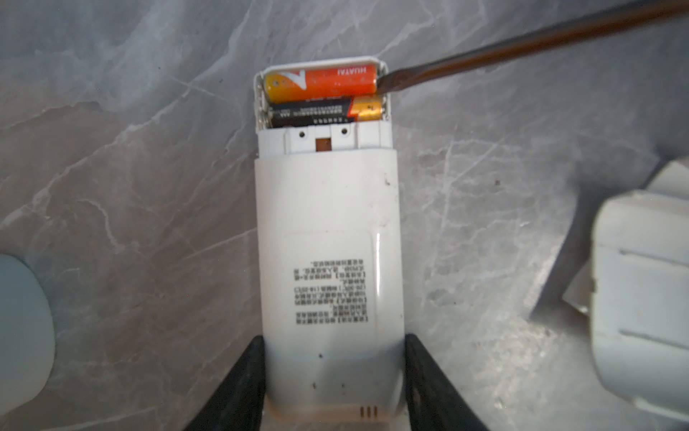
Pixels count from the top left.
From where the picture was taken, the orange-red battery is about 0.089m away.
distance from the orange-red battery at pixel [320, 83] to the screwdriver at pixel [522, 41] is roughly 0.075m
Relative to the camera, the screwdriver sits at a depth of 0.088m.
Tip to tip, the orange-red battery measures about 0.042m.
